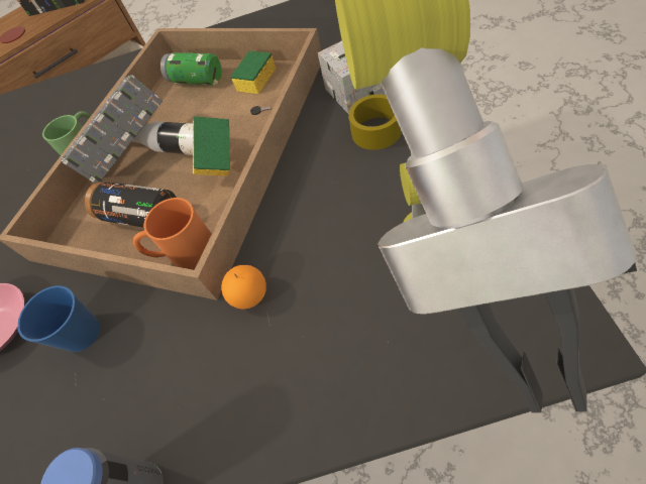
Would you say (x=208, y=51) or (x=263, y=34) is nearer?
(x=263, y=34)

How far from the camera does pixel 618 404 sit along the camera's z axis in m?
1.251

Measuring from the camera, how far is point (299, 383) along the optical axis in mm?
606

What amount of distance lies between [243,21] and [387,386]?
0.979 meters

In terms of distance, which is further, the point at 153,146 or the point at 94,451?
the point at 153,146

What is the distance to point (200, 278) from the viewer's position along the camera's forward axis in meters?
0.647

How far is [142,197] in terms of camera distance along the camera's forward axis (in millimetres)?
751

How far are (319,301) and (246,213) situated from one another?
205 millimetres

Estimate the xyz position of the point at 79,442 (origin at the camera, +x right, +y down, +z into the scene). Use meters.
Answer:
(-0.340, 0.279, 0.618)

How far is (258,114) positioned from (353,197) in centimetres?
30.9

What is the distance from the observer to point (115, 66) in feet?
3.723

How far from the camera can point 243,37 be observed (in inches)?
38.87

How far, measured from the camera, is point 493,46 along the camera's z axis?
2171 millimetres

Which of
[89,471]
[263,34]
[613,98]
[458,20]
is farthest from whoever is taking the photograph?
[613,98]

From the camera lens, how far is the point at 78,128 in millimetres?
898

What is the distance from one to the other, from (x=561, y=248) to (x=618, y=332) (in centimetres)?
43.5

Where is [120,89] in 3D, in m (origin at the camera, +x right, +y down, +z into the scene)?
(-0.369, -0.279, 0.810)

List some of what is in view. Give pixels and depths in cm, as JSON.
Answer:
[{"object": "mug", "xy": [169, 225], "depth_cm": 73.1}, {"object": "cup", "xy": [52, 316], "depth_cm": 69.6}, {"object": "jar", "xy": [123, 202], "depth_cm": 75.8}, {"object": "sponge", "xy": [253, 72], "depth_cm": 93.8}]
